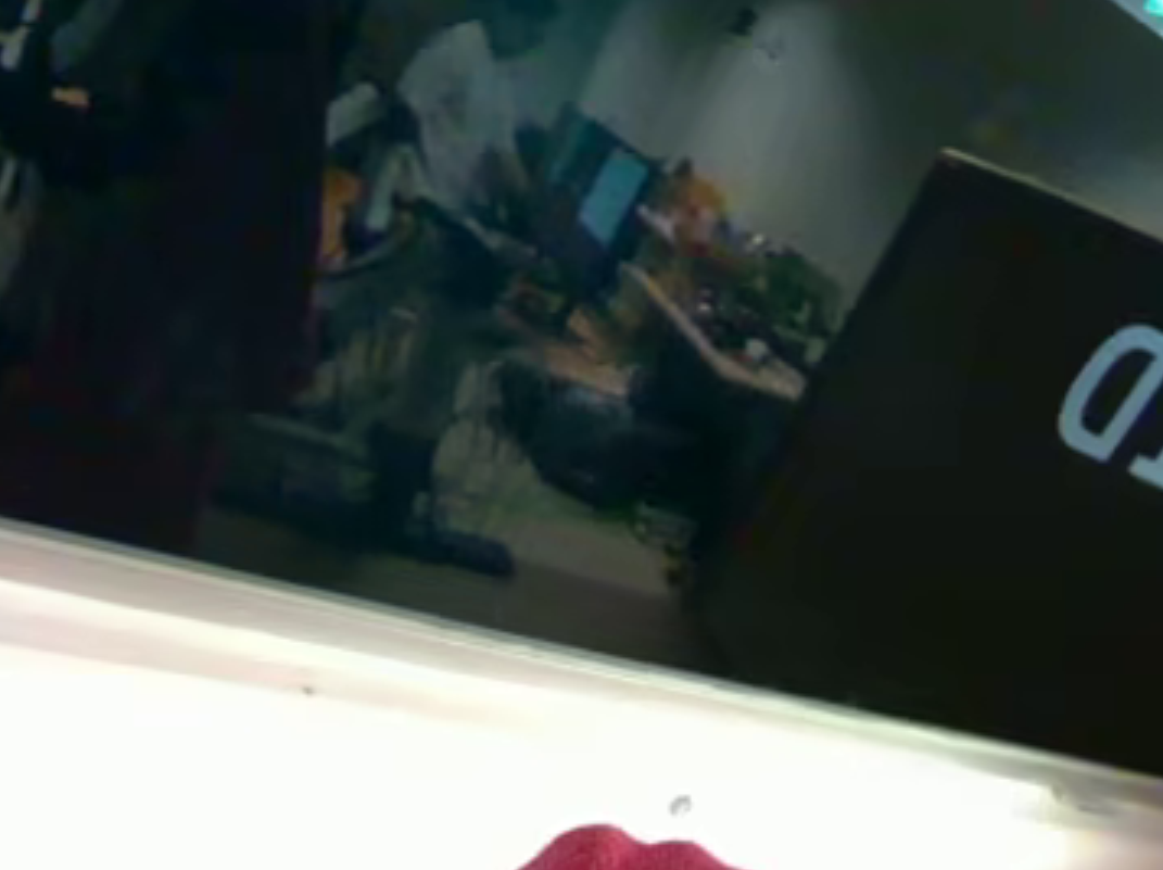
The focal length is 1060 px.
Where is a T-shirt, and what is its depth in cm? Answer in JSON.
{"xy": [457, 89], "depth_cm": 44.2}
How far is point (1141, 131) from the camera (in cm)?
53.9
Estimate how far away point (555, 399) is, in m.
0.526
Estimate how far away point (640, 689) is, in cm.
61.0
